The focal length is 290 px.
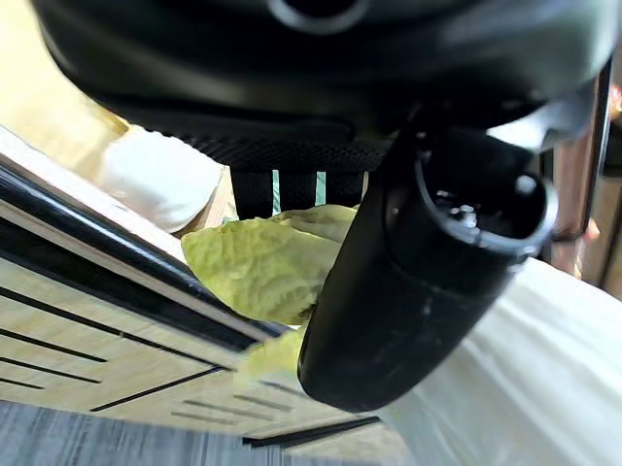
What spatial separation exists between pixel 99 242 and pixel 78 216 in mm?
24

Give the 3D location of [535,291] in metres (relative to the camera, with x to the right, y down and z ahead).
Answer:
(0.063, 0.014, 0.089)

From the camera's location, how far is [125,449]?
0.716 m

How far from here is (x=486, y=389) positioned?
7.7 cm

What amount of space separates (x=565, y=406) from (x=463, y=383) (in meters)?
0.022

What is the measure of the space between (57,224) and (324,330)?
22.5cm

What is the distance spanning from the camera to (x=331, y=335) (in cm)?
7.2

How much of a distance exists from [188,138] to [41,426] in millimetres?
870

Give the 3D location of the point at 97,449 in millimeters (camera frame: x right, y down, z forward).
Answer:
(-521, 467, 667)

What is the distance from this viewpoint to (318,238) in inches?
3.70

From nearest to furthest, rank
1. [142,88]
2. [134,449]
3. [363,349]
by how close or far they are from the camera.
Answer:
[142,88]
[363,349]
[134,449]

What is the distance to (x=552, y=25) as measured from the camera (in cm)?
3.9

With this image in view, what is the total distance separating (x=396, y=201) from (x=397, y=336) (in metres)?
0.030

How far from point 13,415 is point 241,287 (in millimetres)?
822

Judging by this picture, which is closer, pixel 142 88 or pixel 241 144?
pixel 142 88

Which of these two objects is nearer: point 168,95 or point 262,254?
point 168,95

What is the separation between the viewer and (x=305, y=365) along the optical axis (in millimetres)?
83

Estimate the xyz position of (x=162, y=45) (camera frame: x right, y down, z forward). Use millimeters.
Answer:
(-23, -28, 41)

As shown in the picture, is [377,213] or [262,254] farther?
[262,254]

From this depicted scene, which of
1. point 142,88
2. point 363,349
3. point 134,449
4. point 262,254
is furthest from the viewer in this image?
point 134,449

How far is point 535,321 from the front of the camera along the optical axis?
8.3 cm

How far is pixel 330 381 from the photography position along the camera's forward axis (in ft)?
0.258

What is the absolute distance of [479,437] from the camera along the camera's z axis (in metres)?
0.076
